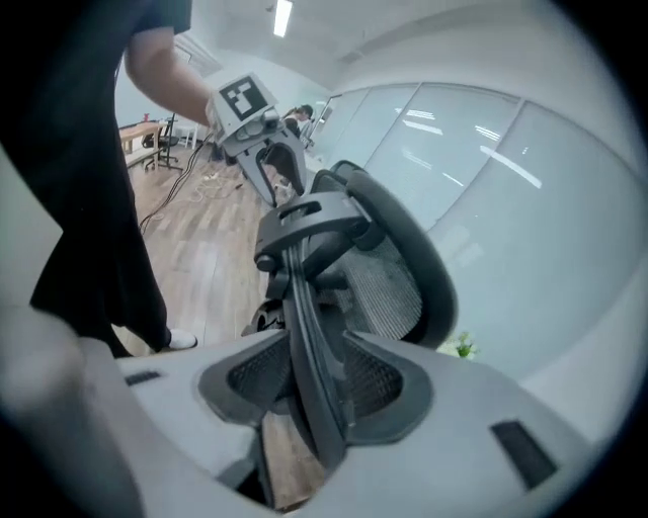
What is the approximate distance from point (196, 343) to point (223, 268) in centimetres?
65.5

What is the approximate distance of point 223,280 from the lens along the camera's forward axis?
1.14m

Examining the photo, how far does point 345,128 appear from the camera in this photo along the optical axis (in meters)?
2.00

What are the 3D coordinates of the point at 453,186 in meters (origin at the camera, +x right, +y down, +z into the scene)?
(0.877, -0.467, 0.764)

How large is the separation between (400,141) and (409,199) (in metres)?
0.66

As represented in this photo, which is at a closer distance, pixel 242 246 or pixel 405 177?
pixel 405 177

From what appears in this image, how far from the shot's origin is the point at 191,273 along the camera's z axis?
1029 millimetres

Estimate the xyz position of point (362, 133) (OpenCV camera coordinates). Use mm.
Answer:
(563, -1629, 1632)

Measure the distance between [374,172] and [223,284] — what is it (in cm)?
178.3

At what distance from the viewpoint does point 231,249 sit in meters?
1.40

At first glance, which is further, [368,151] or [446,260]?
[368,151]

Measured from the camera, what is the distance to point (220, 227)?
1521mm

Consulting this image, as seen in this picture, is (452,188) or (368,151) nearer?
(452,188)

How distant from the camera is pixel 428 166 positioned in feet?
3.00

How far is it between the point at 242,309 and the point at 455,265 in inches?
58.40

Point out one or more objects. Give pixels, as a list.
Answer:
- frame bar [305,305]

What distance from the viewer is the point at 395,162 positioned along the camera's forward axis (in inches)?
47.06

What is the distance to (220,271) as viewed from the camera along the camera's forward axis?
3.875 feet
